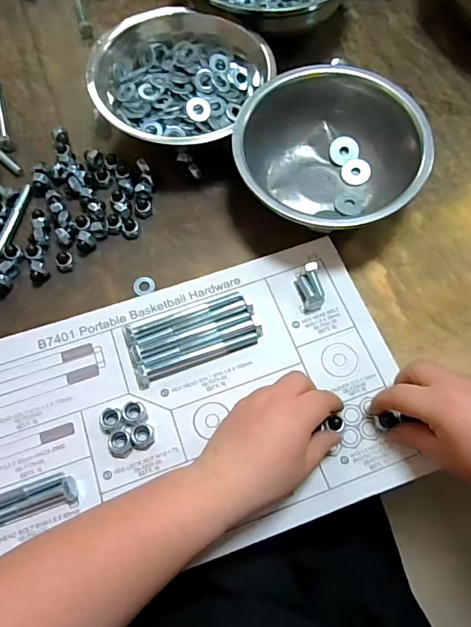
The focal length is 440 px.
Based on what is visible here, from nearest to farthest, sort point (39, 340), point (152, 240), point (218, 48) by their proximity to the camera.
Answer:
point (39, 340) → point (152, 240) → point (218, 48)

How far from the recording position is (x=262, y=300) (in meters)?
0.402

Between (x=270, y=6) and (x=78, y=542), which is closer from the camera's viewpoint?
(x=78, y=542)

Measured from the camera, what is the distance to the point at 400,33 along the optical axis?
0.556 metres

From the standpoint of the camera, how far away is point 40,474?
34.0 cm

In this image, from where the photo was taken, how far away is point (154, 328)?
15.00 inches

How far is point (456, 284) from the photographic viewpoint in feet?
1.374

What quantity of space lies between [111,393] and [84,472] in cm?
6.5

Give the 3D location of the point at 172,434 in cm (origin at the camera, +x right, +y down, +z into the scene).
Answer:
(-5.1, 9.9, 35.5)

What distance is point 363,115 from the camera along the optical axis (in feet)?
1.456

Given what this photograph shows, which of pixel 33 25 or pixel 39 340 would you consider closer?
pixel 39 340

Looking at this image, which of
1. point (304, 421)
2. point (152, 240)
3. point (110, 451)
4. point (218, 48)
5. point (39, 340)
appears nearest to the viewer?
point (304, 421)

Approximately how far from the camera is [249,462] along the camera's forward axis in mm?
277

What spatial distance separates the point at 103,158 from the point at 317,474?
0.372 metres

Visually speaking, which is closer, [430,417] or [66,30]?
[430,417]

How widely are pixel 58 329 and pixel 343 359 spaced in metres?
0.253

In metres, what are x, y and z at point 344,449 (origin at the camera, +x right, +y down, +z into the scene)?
(0.087, 0.109, 0.349)

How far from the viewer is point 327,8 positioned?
0.516 meters

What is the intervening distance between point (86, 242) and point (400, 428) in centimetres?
32.2

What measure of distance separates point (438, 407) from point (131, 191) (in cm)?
34.1

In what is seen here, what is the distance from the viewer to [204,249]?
43.1cm

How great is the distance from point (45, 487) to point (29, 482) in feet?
0.048

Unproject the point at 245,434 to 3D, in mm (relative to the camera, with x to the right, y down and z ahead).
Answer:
(7, 79, 287)
